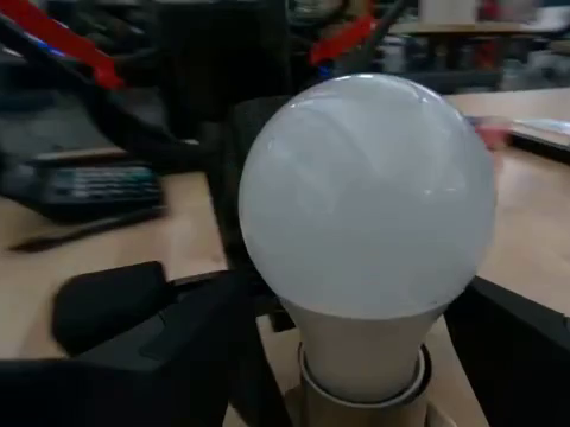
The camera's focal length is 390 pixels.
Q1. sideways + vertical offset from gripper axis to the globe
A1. 0.0 cm right, 3.4 cm up

